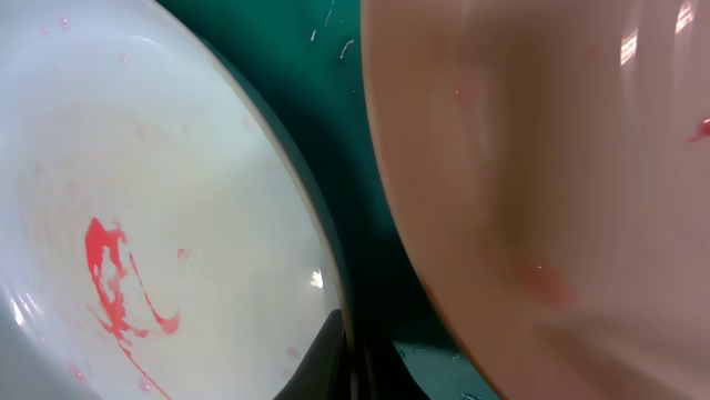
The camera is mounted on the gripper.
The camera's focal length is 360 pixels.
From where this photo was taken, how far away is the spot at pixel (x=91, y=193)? 12.3 cm
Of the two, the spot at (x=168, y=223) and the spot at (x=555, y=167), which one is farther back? The spot at (x=168, y=223)
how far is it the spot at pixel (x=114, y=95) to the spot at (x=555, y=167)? 11.9 cm
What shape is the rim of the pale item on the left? Its rim is curved, like part of a circle or an oval.
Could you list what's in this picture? I can see a whitish dish with red smears, a pinkish-tan dish, a dark green surface beneath them, and black gripper tips at the bottom edge.
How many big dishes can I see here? There are two big dishes in view.
